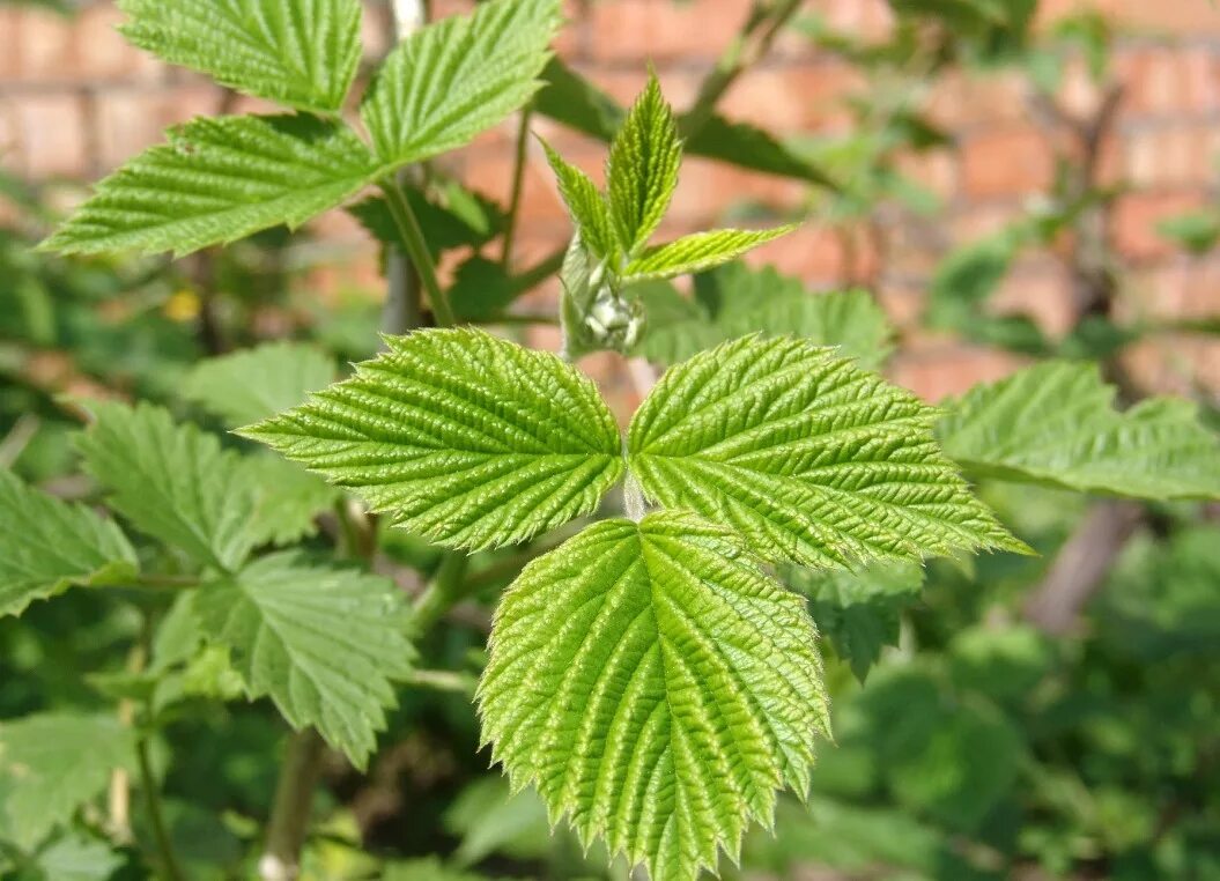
| which farther the surface at (350,718) or the surface at (443,518) | the surface at (350,718) |
| viewer distance to the green stem at (516,185) | 47.1 cm |
| more distant of the surface at (35,638) / the green leaf at (803,458) | the surface at (35,638) |
| measured distance the green stem at (516,185) to the surface at (350,718) | 13.2 cm |
| depth at the surface at (592,239) | 36.8 cm |
| the surface at (443,518) to the green leaf at (803,458) straight line | 6.3 cm |
